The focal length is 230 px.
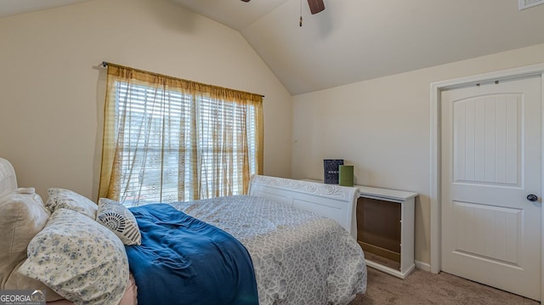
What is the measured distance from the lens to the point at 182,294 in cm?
108

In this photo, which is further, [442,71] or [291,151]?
[291,151]

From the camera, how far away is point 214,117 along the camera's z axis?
317 centimetres

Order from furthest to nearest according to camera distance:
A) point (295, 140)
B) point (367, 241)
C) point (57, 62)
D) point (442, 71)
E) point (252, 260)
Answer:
1. point (295, 140)
2. point (367, 241)
3. point (442, 71)
4. point (57, 62)
5. point (252, 260)

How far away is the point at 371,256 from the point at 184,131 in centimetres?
284

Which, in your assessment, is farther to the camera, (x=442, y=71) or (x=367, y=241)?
(x=367, y=241)

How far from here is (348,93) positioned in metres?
3.39

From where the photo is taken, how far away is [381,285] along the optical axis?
7.65 feet

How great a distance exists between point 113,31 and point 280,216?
257 cm

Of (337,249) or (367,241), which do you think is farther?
(367,241)

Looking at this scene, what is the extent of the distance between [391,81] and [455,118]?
83 centimetres

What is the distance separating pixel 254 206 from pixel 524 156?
2582 millimetres

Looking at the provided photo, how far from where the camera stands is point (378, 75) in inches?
119

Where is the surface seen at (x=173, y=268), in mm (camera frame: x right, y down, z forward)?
(-485, 571, 1144)

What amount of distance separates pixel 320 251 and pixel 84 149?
7.96 ft

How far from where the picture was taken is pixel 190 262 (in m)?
1.19

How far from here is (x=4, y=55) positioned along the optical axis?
1.96 metres

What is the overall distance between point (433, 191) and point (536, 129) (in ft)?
3.31

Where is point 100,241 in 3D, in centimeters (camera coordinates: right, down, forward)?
(-76, 40, 103)

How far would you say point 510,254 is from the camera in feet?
7.30

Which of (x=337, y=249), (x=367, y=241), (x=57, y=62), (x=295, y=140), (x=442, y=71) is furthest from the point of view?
(x=295, y=140)

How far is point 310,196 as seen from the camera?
2.30 meters

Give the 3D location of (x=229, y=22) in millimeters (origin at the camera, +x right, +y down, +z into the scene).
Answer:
(-611, -1850, 3295)
